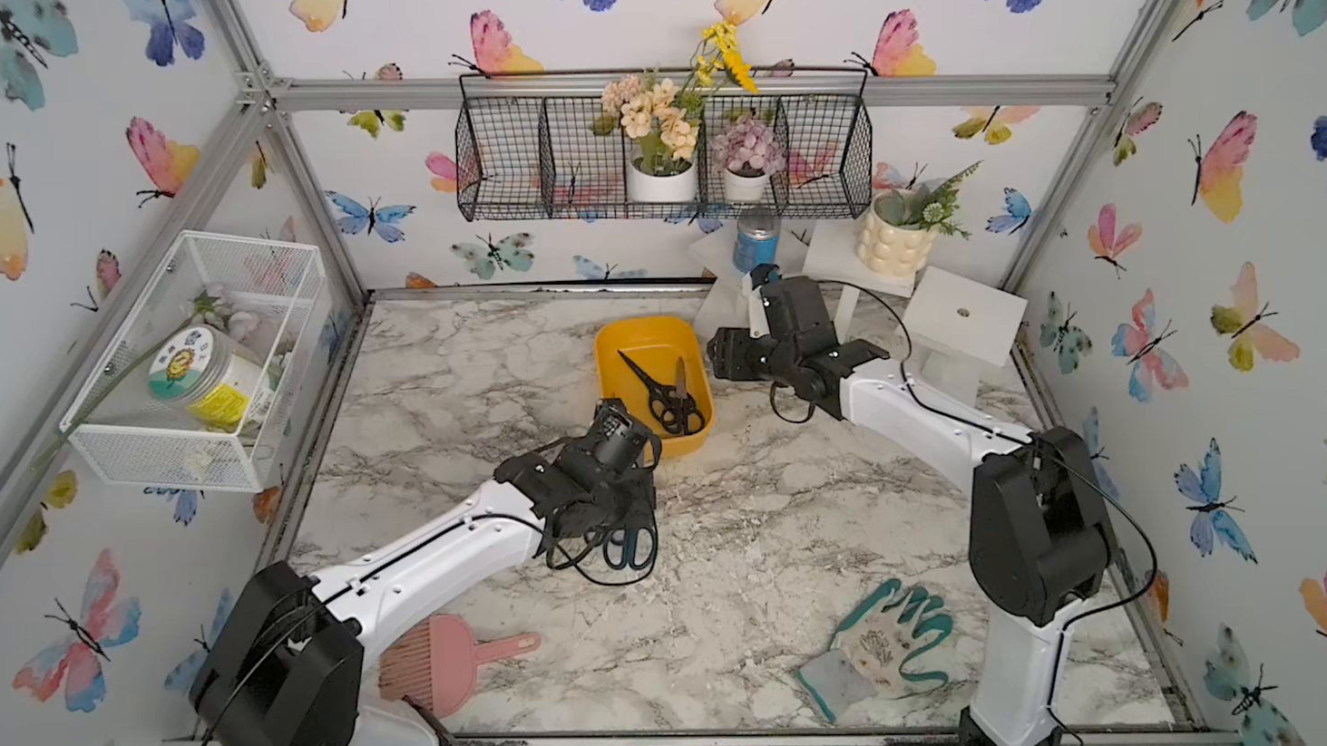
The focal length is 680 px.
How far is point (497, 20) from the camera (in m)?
0.91
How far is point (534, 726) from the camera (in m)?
0.80
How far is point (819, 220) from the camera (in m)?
0.99
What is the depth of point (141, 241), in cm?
74.3
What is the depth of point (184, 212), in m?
0.78
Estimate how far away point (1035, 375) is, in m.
1.18
